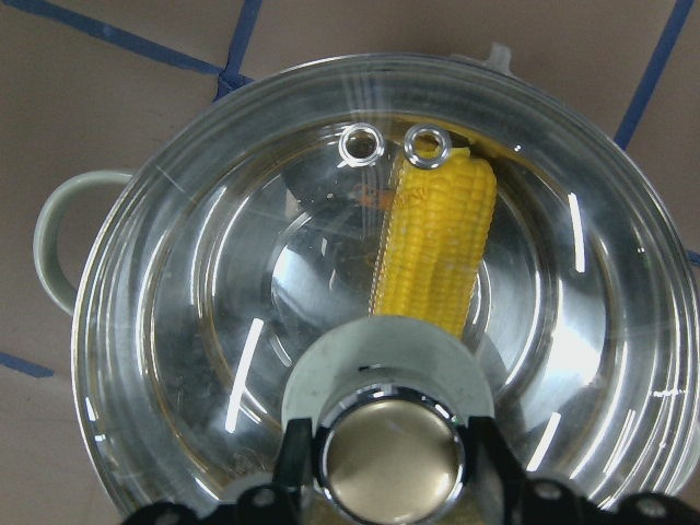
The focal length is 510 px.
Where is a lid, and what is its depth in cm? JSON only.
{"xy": [234, 252], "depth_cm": 27.2}
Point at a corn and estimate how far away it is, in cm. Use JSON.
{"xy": [439, 221], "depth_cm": 23.3}
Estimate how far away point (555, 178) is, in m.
0.203
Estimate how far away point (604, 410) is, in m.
0.229
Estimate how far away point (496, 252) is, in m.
0.277
